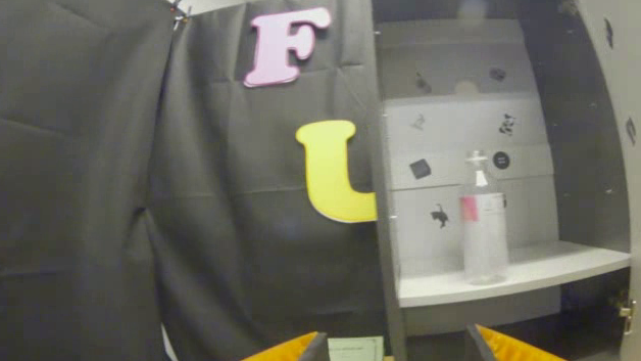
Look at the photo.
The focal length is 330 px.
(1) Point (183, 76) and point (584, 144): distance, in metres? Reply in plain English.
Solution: A straight line from point (183, 76) to point (584, 144) would be 1.226 metres long.
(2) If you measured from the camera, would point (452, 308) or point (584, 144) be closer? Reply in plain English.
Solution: Of the two, point (452, 308) and point (584, 144), the one nearest the camera is point (584, 144).
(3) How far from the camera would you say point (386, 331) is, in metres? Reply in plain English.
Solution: Point (386, 331) sits 0.831 metres from the camera.
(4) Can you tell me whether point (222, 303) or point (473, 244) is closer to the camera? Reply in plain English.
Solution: Of point (222, 303) and point (473, 244), the one in front from the camera's view is point (473, 244).
